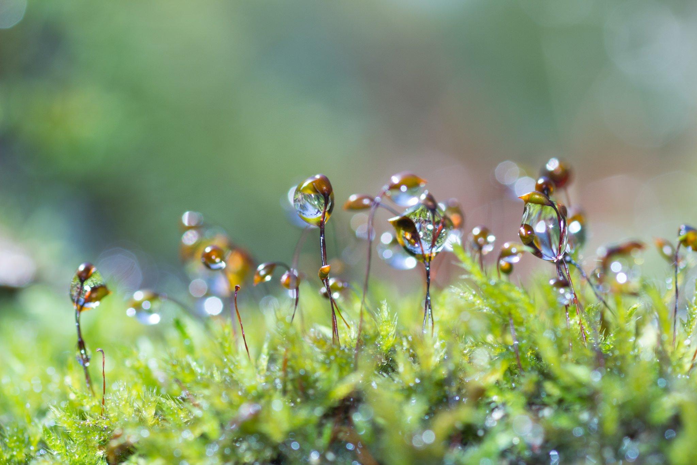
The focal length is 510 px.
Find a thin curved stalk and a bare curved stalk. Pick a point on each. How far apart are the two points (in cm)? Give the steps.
Thin curved stalk: pixel (326, 279), depth: about 3.4 cm
Bare curved stalk: pixel (677, 296), depth: about 3.6 cm
Gap in the image plane: about 2.5 cm
Depth gap = 3.6 - 3.4 = 0.2 cm
Total distance = sqrt(gap in the image plane^2 + depth gap^2) = sqrt(2.5^2 + 0.2^2) = 2.5 cm
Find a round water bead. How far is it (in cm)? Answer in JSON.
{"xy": [423, 229], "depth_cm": 3.4}
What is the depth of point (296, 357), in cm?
3.1
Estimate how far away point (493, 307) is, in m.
0.033
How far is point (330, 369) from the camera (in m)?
0.031
